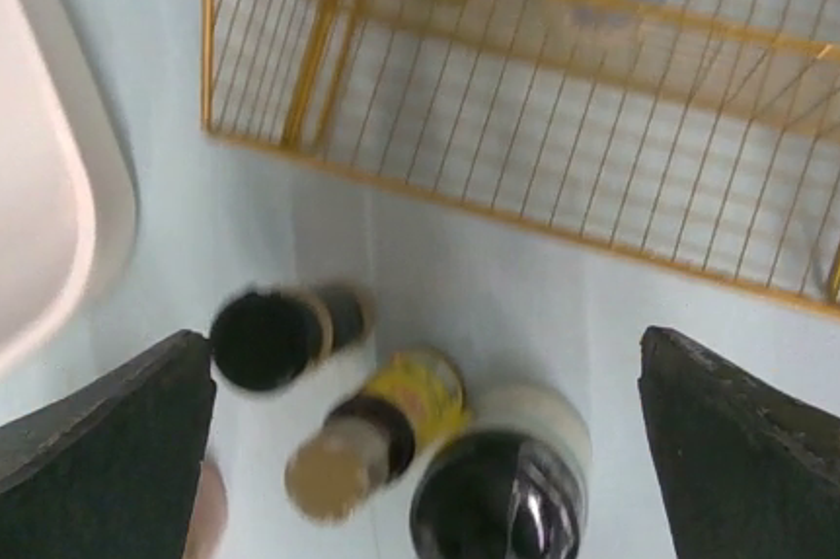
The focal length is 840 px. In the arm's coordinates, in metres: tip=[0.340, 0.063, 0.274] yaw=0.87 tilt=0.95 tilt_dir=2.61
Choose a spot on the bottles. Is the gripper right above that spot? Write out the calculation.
Bottles: at (501, 495)
Spot straight below the gripper: (554, 304)
Gap right in the image ≈ -0.009 m
Gap up in the image ≈ -0.064 m
Image right, in the arm's axes = (cos(yaw), sin(yaw)) = (cos(0.87), sin(0.87)) = (0.645, 0.764)
Image up, in the arm's axes = (-sin(yaw), cos(yaw)) = (-0.764, 0.645)
Move = gap right · image right + gap up · image up = -0.009 · (0.645, 0.764) + (-0.064) · (-0.764, 0.645) = (0.043, -0.048) m
New position = tip + move = (0.340, 0.063) + (0.043, -0.048) = (0.383, 0.015) m
Distance to move = √(0.043² + (-0.048)²) = 0.064 m
Lined up (within 0.02 m)? 0.064 ≥ 0.02, so no
